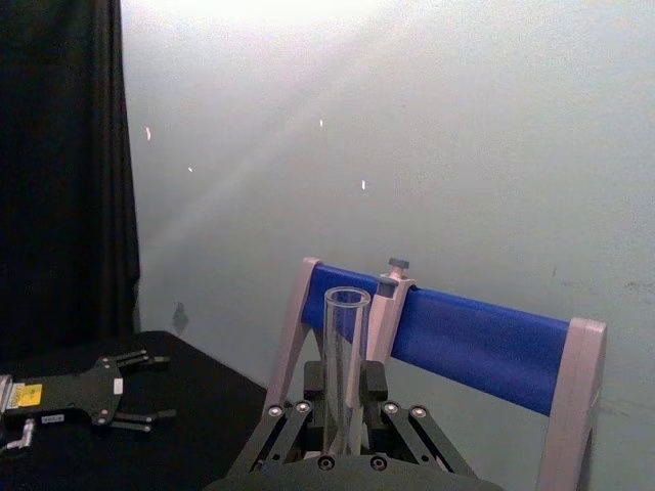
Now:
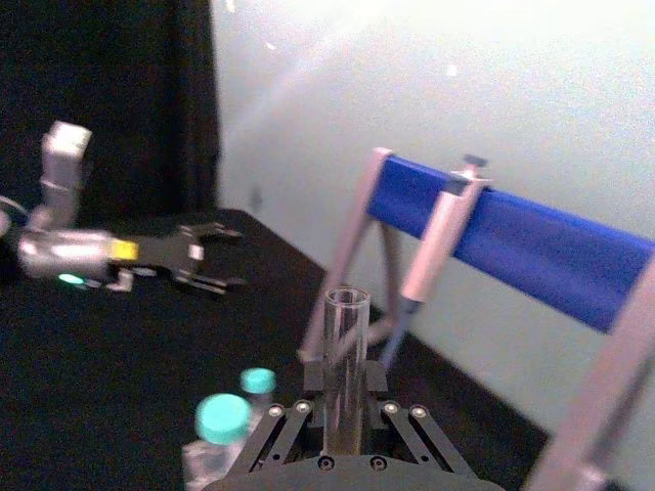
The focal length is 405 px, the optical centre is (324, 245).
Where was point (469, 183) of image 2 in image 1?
[396, 284]
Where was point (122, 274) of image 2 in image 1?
[27, 427]
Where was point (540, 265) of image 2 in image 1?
[476, 355]
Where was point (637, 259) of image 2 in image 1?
[559, 339]
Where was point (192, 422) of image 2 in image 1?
out of view
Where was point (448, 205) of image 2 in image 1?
[380, 306]
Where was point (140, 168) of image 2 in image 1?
[47, 298]
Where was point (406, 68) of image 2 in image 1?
[322, 184]
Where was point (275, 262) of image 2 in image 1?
[207, 385]
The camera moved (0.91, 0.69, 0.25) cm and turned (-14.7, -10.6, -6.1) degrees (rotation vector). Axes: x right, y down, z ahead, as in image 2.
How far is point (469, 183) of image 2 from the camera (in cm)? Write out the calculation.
Match in image 1: (396, 284)
Lens distortion: small
Corrected for the turn = (396, 284) rotated by (14.7, 10.6, 6.1) degrees = (479, 191)
Parallax in x = 479 - 469 = 10 px
Pixels from centre = 479 - 324 = 155 px
Depth = (focal length * move right - pixels from centre * move ahead) / parallax = (405 * 0.91 - 155 * 0.25) / 10 = (368.55 - 38.75) / 10 = 329.8 / 10 = 33.0 cm
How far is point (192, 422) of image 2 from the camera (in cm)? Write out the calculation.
Match in image 1: out of view, so can't triangulate
Depth by eye ~ 41.6 cm
